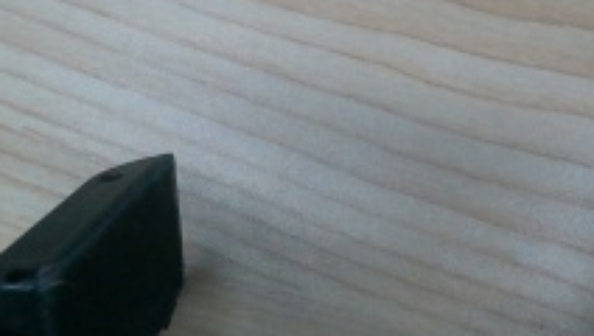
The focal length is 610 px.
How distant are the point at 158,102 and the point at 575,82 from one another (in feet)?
0.27

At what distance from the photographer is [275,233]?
10.8 cm

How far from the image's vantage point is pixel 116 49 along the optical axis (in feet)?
0.43

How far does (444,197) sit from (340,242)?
0.067 feet

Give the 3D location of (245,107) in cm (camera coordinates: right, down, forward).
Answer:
(-1.0, -1.2, 12.0)

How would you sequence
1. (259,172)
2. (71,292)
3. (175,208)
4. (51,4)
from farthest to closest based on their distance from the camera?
(51,4) > (259,172) > (175,208) > (71,292)

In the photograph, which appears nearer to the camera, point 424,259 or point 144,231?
point 144,231

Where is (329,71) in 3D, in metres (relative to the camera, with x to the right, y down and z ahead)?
(0.007, -0.019, 0.122)

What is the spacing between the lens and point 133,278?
7.9 centimetres

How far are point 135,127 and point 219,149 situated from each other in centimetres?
1.8

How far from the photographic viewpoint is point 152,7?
134 millimetres

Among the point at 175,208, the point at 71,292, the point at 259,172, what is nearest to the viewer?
the point at 71,292

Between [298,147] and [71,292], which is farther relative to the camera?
[298,147]

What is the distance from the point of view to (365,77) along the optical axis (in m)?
0.12

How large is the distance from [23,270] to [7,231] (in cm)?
5.5

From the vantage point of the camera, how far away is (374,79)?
0.12m

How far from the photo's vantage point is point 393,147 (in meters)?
0.11

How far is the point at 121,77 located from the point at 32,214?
0.104 ft

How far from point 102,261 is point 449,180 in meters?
0.06

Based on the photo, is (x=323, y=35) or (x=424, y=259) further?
(x=323, y=35)

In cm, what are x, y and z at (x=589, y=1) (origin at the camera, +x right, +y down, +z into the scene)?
(6.3, -3.6, 12.4)

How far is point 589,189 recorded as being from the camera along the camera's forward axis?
0.347ft

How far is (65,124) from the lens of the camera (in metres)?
0.12
